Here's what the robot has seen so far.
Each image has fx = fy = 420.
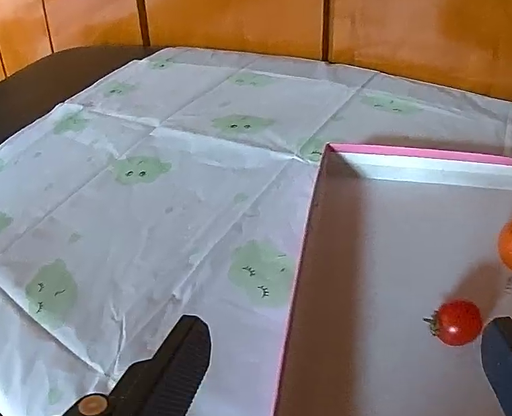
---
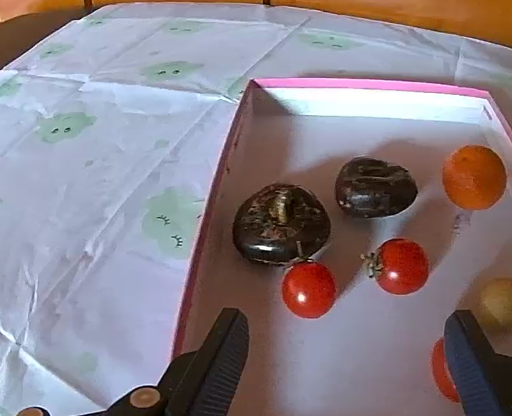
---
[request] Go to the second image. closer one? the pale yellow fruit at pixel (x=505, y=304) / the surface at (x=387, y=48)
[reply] the pale yellow fruit at pixel (x=505, y=304)
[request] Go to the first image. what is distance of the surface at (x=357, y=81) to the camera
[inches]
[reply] 19.3 in
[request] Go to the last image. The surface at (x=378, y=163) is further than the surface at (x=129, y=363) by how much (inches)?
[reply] 1.6 in
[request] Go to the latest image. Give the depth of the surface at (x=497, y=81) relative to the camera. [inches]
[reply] 13.4 in
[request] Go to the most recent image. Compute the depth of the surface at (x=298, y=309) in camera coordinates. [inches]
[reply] 7.1 in
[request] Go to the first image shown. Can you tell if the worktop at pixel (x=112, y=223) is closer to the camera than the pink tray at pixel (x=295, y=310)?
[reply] no
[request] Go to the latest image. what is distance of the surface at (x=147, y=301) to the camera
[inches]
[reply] 8.3 in
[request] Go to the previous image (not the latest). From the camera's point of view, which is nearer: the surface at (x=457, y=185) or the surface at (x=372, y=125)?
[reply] the surface at (x=457, y=185)
